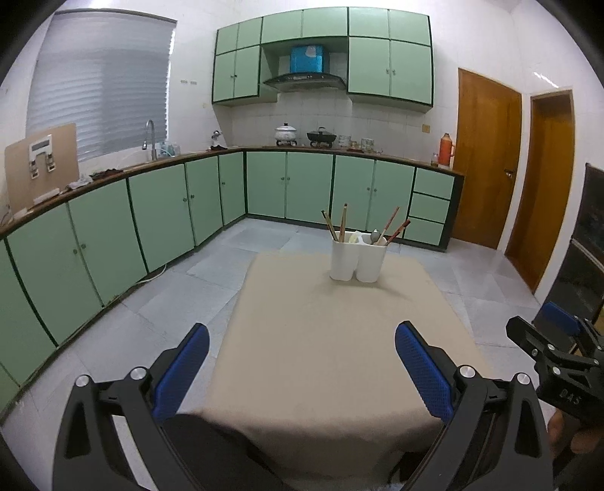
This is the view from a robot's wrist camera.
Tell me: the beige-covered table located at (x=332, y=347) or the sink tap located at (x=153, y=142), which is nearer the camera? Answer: Going with the beige-covered table.
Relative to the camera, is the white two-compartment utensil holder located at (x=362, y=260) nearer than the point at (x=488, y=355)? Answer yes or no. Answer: yes
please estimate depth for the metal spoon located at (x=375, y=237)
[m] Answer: 0.64m or so.
